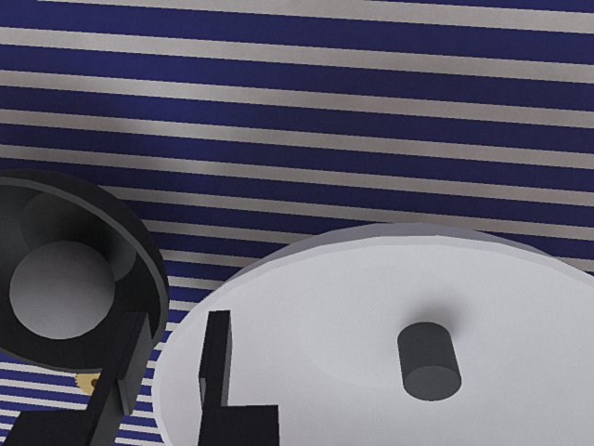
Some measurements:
**which one closer to gripper, the ball or the bowl at (354,318)?**
the ball

**Let me know the depth of the cylinder. No need to be exact. Say it as you would aloud.**
eight inches

**Work out how the tool tip must move in its own frame to touch pixel (172,370). No need to be exact. Say it as you would aloud.**
one inch to the left / two inches down / two inches forward

